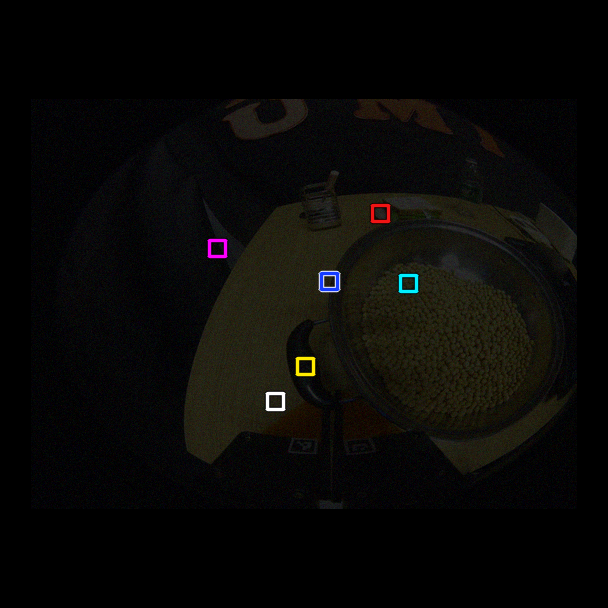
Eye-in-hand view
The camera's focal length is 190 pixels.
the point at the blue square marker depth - 239 mm
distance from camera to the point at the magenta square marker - 562 mm
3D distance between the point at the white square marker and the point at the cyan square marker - 202 mm
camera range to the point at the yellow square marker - 115 mm
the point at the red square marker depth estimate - 317 mm
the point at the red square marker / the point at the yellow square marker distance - 375 mm
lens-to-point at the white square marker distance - 153 mm
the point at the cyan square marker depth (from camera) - 178 mm
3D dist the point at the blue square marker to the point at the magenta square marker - 510 mm
